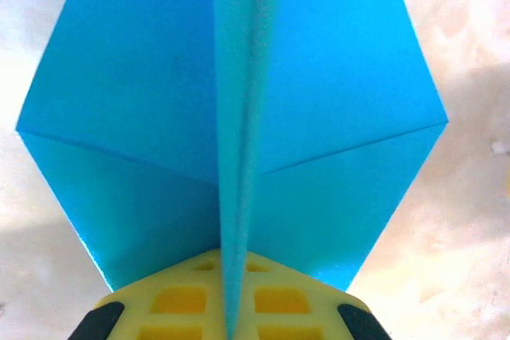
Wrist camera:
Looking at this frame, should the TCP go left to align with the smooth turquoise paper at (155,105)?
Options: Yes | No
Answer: Yes
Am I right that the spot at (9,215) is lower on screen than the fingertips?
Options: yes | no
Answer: no
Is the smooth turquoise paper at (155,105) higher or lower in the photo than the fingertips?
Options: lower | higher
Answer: higher
